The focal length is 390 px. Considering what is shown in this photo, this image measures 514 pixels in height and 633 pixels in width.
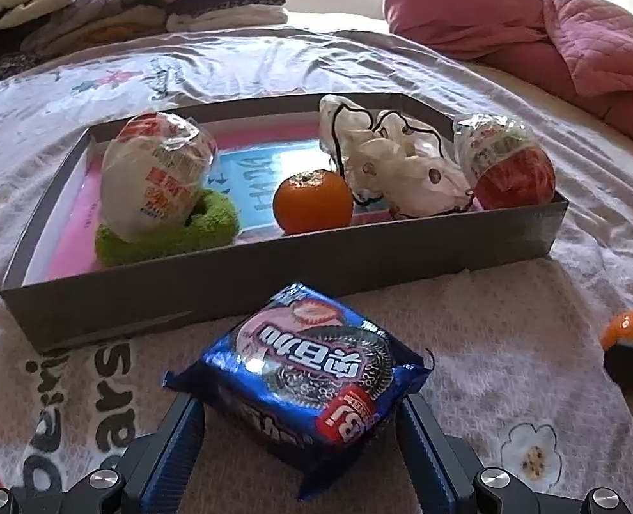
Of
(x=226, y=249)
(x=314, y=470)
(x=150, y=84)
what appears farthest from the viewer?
(x=150, y=84)

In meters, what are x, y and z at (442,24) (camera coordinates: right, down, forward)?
(0.287, -0.537, 0.758)

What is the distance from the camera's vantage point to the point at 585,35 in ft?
1.866

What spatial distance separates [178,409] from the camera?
9.9 cm

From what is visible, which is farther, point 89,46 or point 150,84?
point 89,46

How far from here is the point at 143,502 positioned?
6.3cm

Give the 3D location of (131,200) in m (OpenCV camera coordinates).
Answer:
(-0.081, -0.027, 0.161)

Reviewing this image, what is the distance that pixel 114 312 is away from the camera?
0.150 m

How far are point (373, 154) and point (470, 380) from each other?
122 millimetres

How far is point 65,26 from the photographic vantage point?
895 millimetres

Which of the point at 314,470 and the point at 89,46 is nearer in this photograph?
the point at 314,470

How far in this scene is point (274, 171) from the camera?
27.3 centimetres

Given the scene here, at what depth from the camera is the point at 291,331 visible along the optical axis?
0.125m

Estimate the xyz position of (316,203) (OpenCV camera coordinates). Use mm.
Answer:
(0, -26, 190)

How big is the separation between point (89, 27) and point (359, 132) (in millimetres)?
1220

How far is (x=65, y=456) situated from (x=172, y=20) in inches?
49.96

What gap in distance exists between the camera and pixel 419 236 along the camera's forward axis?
17.7cm

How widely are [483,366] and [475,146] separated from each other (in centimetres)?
13.1

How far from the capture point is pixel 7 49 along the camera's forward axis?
0.855 m

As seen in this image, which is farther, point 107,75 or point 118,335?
point 107,75

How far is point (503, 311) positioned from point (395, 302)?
0.054m

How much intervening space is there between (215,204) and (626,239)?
0.989 ft

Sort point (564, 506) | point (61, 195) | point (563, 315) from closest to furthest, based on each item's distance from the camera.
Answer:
point (564, 506) < point (563, 315) < point (61, 195)
